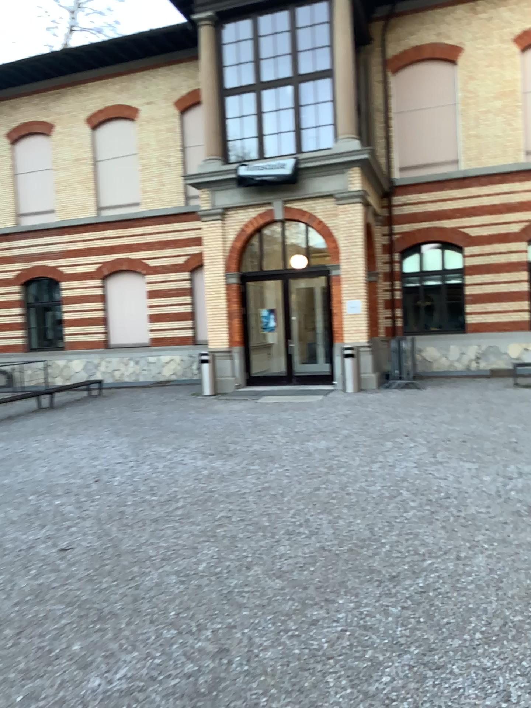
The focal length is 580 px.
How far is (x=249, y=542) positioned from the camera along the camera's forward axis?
4.38 metres

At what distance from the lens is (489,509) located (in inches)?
187

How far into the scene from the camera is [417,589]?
11.4 ft

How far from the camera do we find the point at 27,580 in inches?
154

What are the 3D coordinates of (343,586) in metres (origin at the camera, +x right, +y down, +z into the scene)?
(0.48, 1.47, 3.58)

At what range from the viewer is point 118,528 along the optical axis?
15.6 ft

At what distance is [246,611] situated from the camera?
3352mm

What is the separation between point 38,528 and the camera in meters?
4.87

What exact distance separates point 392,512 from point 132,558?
211 centimetres

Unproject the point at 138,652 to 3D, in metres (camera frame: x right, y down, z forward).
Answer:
(-0.65, 1.57, 2.99)

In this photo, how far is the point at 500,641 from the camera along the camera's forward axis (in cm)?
289

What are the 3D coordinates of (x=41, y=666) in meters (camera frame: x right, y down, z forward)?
(-1.11, 1.60, 2.92)

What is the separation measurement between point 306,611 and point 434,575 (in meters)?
0.89

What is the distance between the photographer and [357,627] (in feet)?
10.1
